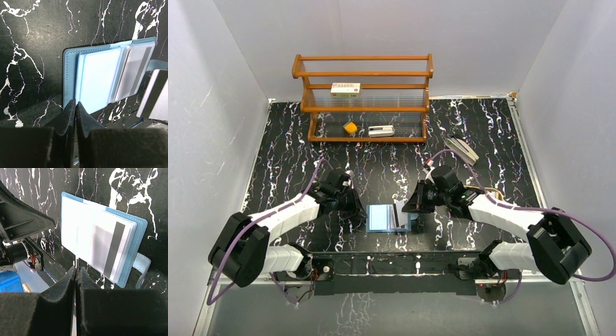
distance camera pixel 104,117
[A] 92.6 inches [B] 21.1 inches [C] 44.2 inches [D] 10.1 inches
[D] 10.1 inches
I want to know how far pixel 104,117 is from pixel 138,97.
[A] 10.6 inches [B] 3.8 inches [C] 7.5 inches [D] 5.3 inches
[B] 3.8 inches
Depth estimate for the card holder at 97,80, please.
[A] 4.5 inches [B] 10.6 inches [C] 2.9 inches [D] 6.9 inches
[D] 6.9 inches
